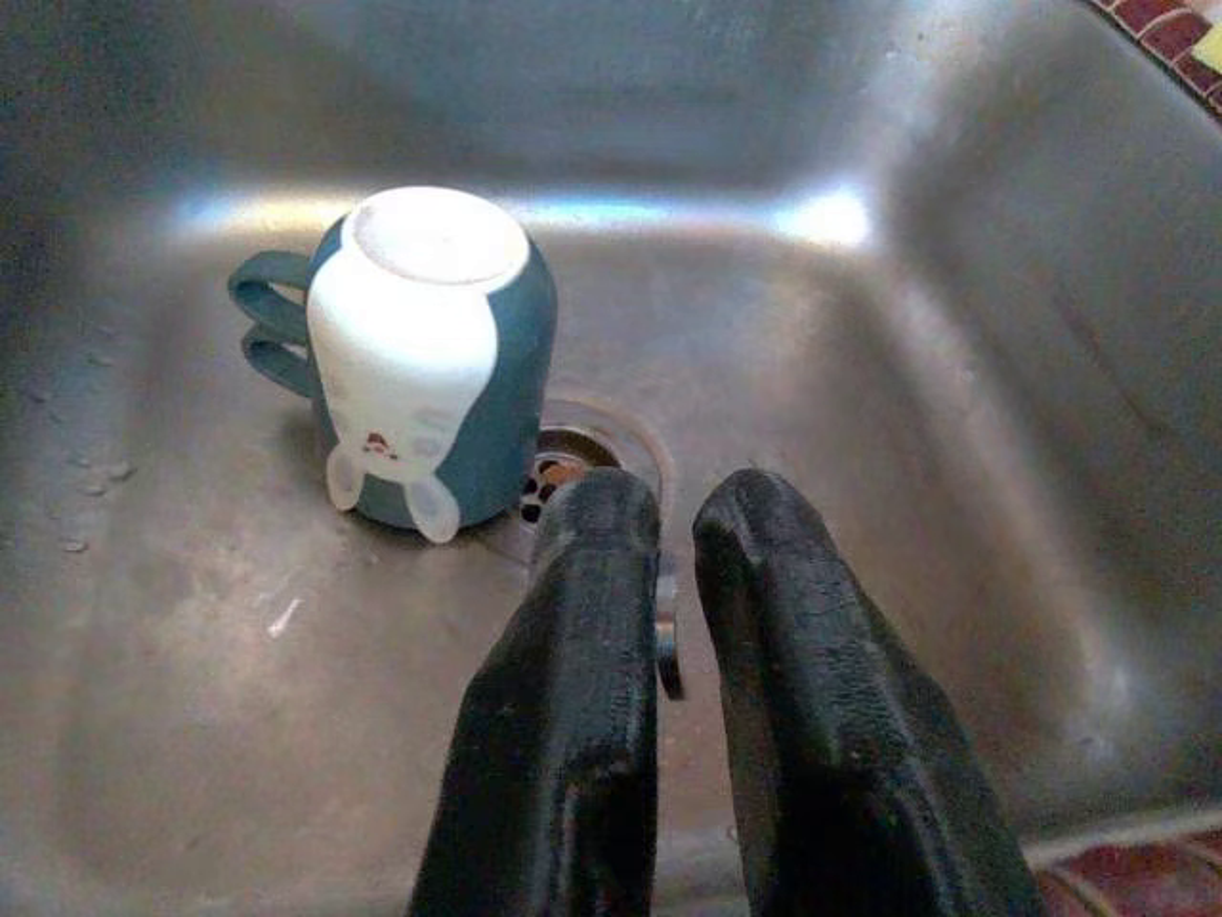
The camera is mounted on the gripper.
gripper opening for the upturned teal-and-white mug: 8.6 cm
viewer distance to the upturned teal-and-white mug: 21.7 cm
